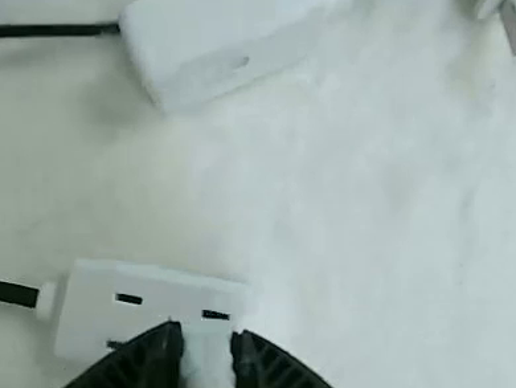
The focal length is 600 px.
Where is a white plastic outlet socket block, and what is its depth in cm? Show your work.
Pixel: (111, 302)
Endpoints: (51, 320), (220, 279)
Apparent span = √((220 − 51)² + (320 − 279)²) = 174 px
Physical span ≈ 4.9 cm
Depth = focal length × physical span / apparent span = 600 × 4.9 / 174 = 16.9 cm
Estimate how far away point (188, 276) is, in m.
0.164
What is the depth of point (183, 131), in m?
0.171
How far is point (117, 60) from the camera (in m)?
0.174
